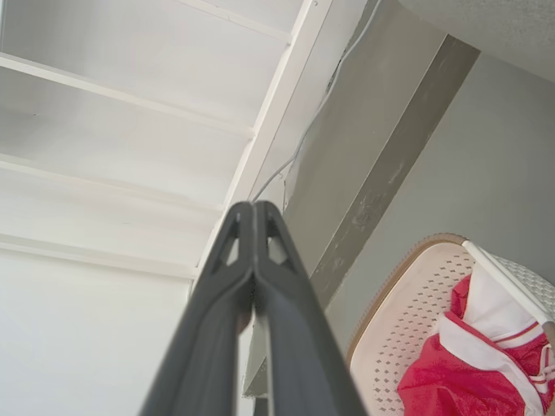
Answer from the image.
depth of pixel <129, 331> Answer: roughly 90.5 centimetres
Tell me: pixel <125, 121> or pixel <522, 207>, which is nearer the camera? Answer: pixel <522, 207>
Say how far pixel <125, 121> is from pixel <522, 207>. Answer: roughly 81.9 centimetres
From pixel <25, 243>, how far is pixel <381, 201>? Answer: roughly 73.5 centimetres
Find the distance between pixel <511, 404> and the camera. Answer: roughly 43.8 centimetres
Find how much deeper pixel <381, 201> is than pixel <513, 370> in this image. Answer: roughly 31.5 centimetres
